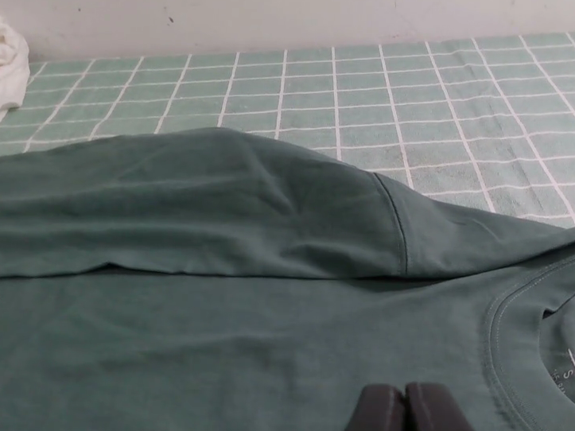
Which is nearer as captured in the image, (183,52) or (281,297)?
(281,297)

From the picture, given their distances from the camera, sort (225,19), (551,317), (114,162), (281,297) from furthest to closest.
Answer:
(225,19)
(114,162)
(281,297)
(551,317)

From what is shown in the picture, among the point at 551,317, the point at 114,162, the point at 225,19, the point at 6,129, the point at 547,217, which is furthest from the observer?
the point at 225,19

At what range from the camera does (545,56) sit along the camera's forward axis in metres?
0.660

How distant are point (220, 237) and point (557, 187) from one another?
8.60 inches

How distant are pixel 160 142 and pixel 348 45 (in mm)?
295

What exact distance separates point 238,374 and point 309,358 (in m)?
0.034

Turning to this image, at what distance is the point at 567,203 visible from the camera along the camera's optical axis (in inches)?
17.24

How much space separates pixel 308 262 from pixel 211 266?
0.055m

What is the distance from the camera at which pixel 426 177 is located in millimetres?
486

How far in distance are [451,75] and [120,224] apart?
1.112 ft

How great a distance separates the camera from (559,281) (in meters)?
0.367

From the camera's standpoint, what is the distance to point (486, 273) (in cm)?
38.4

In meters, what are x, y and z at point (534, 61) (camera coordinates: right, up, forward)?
(0.227, 0.142, 0.650)

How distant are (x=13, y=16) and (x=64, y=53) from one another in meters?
0.055

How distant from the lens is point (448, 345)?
13.39 inches

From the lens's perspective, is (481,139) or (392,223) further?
(481,139)

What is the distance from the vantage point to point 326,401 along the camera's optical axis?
32.0 centimetres

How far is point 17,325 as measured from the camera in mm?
392

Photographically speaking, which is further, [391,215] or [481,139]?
[481,139]

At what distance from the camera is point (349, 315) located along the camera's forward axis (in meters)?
0.368

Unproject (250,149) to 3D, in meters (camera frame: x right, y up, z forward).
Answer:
(-0.023, 0.042, 0.474)

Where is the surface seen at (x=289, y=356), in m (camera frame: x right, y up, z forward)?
(0.001, -0.068, 0.347)
